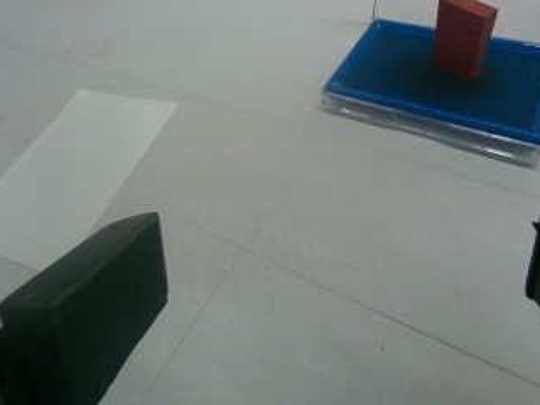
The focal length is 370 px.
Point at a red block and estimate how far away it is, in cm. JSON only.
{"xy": [471, 29], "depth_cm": 20.4}
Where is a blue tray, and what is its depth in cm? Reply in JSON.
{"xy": [387, 76], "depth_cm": 24.2}
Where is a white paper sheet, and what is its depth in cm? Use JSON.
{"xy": [32, 218], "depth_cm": 23.9}
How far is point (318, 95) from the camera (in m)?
0.264
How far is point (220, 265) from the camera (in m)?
0.200
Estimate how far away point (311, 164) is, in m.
0.230
